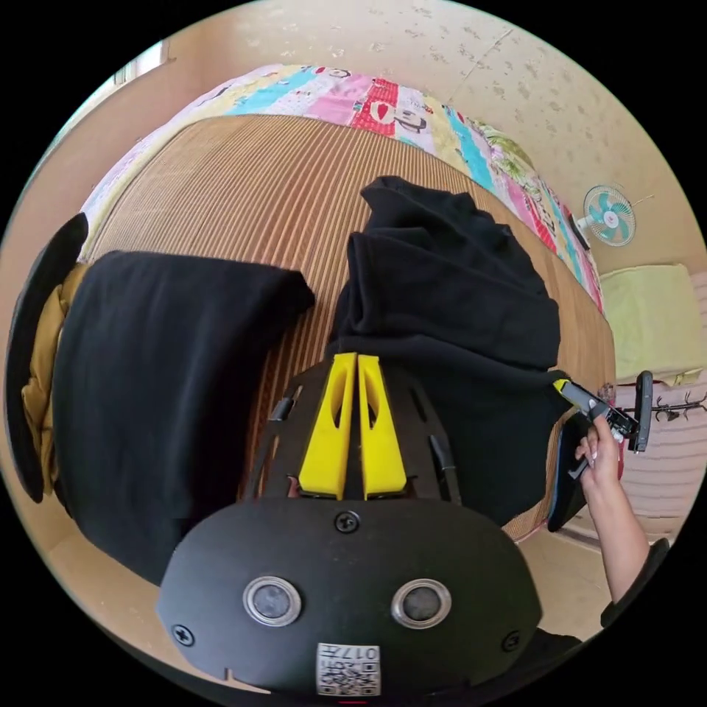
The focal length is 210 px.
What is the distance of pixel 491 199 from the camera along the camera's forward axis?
1.434 ft

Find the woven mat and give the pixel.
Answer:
(243,191)

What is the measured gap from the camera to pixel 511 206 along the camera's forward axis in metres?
0.477
